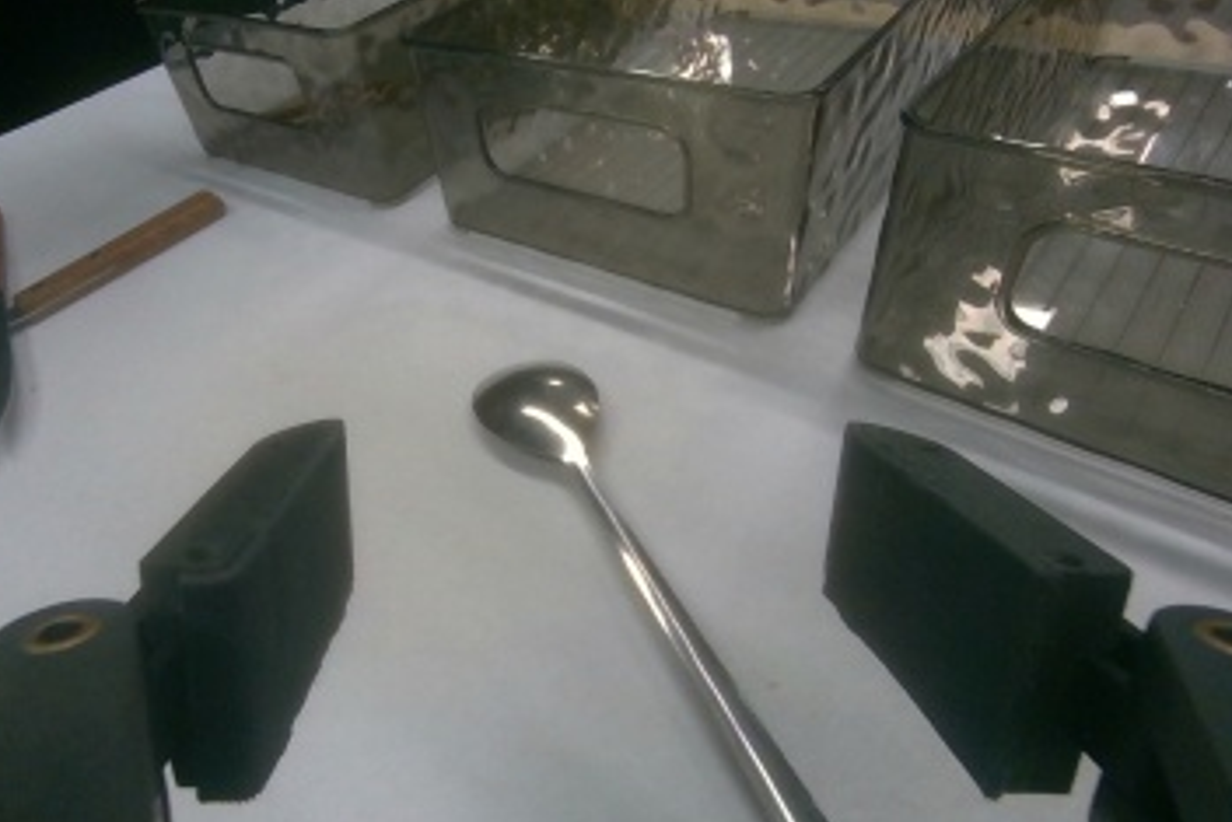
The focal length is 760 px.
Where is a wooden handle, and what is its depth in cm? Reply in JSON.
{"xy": [96, 267], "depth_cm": 32.8}
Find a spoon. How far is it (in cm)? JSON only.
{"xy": [533, 400], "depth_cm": 23.9}
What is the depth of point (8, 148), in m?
0.454
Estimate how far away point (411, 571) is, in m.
0.203
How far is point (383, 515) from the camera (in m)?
0.217
